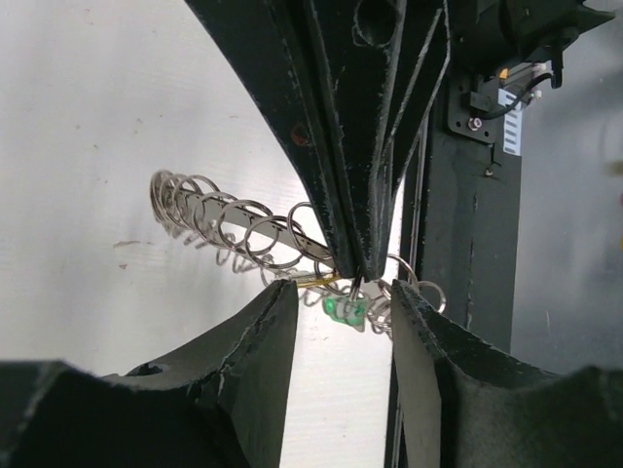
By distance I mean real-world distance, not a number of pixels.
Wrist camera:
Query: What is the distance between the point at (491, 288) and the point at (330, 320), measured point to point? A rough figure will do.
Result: 19 centimeters
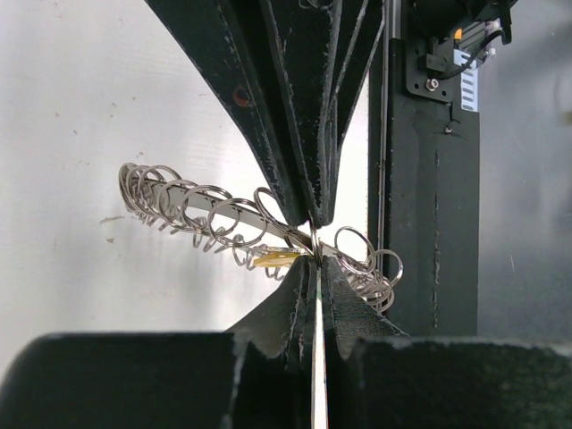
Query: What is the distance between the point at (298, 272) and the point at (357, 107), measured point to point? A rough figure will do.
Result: 31 centimeters
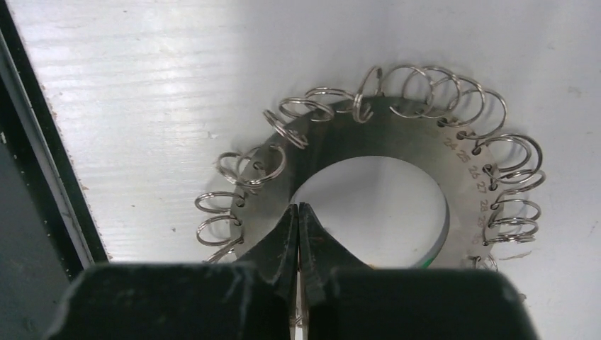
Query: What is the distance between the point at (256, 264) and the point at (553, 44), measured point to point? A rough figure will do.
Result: 14 centimeters
